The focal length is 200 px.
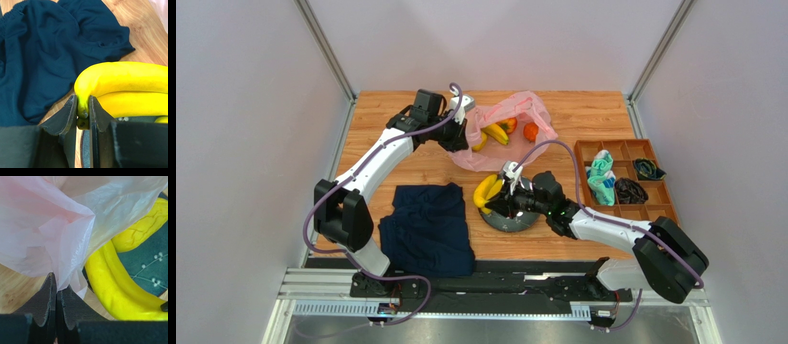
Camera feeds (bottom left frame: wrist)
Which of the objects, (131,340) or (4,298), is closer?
(131,340)

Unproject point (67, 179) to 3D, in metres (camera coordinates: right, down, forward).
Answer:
(-0.026, -0.122, 0.300)

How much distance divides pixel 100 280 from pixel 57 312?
0.172 meters

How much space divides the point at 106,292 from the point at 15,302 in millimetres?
150

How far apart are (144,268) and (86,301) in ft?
0.399

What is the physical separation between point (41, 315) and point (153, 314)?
0.671ft

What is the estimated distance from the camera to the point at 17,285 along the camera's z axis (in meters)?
0.314

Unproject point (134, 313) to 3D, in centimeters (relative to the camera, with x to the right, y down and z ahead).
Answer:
(5.9, 6.4, 25.2)

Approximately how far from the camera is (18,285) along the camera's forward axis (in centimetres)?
31.5

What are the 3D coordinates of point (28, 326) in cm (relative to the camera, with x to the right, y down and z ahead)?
(-1.0, 1.2, 3.5)

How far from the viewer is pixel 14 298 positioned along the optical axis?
0.314 meters

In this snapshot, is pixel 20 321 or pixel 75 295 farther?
pixel 75 295

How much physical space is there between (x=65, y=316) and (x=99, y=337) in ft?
0.154

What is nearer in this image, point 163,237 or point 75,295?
point 75,295

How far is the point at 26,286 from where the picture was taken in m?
0.319

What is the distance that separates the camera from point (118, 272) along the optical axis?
278 millimetres

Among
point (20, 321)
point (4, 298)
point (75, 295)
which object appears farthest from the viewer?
point (4, 298)

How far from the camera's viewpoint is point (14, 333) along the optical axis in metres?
0.032

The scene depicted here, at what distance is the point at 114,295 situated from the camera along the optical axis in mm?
260

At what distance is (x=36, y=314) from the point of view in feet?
0.254

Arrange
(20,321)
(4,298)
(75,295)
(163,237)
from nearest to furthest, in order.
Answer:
1. (20,321)
2. (75,295)
3. (4,298)
4. (163,237)

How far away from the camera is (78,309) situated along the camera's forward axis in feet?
0.287
